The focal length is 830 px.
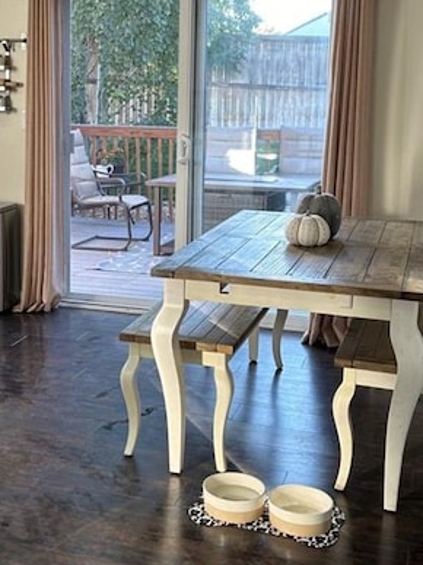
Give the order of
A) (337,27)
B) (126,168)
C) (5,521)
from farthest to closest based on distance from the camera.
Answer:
(126,168) > (337,27) > (5,521)

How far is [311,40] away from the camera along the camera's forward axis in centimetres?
454

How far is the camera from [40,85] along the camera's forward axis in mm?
4749

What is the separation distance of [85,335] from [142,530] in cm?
210

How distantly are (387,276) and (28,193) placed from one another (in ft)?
9.08

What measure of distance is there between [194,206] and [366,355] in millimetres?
2235

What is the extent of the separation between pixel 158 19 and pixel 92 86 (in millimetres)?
594

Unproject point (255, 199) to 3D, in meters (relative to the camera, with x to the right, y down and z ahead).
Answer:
(0.25, -0.49, 4.81)

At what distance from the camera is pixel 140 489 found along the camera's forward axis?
2.92m

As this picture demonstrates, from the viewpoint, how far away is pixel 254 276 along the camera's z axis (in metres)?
2.71

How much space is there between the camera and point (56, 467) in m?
3.05

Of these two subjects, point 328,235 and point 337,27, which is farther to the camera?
point 337,27

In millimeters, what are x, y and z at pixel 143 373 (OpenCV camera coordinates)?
(-333, 430, 4065)

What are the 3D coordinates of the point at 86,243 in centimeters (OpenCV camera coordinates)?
(-88, -28, 578)

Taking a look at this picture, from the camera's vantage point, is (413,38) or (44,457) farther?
(413,38)

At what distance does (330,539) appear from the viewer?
2.69 meters

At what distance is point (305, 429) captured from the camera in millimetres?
3471

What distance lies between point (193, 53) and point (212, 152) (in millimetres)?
587

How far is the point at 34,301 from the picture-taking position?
16.6ft

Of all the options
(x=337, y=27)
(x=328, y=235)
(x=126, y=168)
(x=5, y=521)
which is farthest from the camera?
(x=126, y=168)

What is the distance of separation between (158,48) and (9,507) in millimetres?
2968

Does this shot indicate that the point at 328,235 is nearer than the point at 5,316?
Yes

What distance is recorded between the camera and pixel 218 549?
2.60 meters
